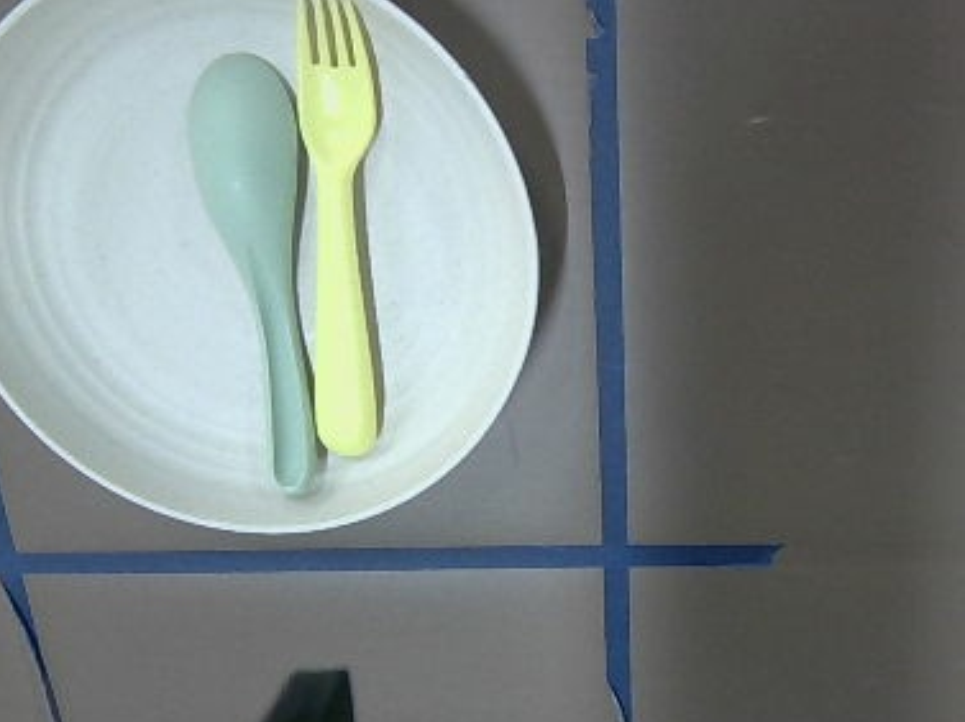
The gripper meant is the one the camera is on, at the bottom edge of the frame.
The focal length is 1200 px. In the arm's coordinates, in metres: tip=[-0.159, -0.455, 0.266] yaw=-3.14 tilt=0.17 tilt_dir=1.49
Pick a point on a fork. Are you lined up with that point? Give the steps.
Fork: at (334, 47)
Going straight down, the gripper lands at: (684, 231)
Gap right in the picture ≈ -0.110 m
Gap up in the picture ≈ 0.063 m
Picture right, in the arm's axes = (cos(yaw), sin(yaw)) = (cos(-3.14), sin(-3.14)) = (-1.000, -0.002)
Picture up, in the arm's axes = (-sin(yaw), cos(yaw)) = (0.002, -1.000)
Move = gap right × picture right + gap up × picture up = -0.110 × (-1.000, -0.002) + 0.063 × (0.002, -1.000) = (0.110, -0.063) m
New position = tip + move = (-0.159, -0.455) + (0.110, -0.063) = (-0.049, -0.518) m
Distance to move = √(0.110² + (-0.063)²) = 0.127 m
Lined up (within 0.02 m)? 0.127 ≥ 0.02, so no
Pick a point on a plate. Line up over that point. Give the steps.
Plate: at (101, 305)
Going straight down, the gripper lands at: (684, 231)
Gap right in the picture ≈ -0.203 m
Gap up in the picture ≈ -0.023 m
Picture right, in the arm's axes = (cos(yaw), sin(yaw)) = (cos(-3.14), sin(-3.14)) = (-1.000, -0.002)
Picture up, in the arm's axes = (-sin(yaw), cos(yaw)) = (0.002, -1.000)
Move = gap right × picture right + gap up × picture up = -0.203 × (-1.000, -0.002) + (-0.023) × (0.002, -1.000) = (0.203, 0.023) m
New position = tip + move = (-0.159, -0.455) + (0.203, 0.023) = (0.044, -0.432) m
Distance to move = √(0.203² + 0.023²) = 0.204 m
Lined up already (within 0.02 m)? 0.204 ≥ 0.02, so no
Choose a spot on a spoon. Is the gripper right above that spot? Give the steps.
Spoon: at (241, 119)
Going straight down, the gripper lands at: (684, 231)
Gap right in the picture ≈ -0.142 m
Gap up in the picture ≈ 0.042 m
Picture right, in the arm's axes = (cos(yaw), sin(yaw)) = (cos(-3.14), sin(-3.14)) = (-1.000, -0.002)
Picture up, in the arm's axes = (-sin(yaw), cos(yaw)) = (0.002, -1.000)
Move = gap right × picture right + gap up × picture up = -0.142 × (-1.000, -0.002) + 0.042 × (0.002, -1.000) = (0.142, -0.042) m
New position = tip + move = (-0.159, -0.455) + (0.142, -0.042) = (-0.017, -0.497) m
Distance to move = √(0.142² + (-0.042)²) = 0.148 m
Lined up (within 0.02 m)? 0.148 ≥ 0.02, so no
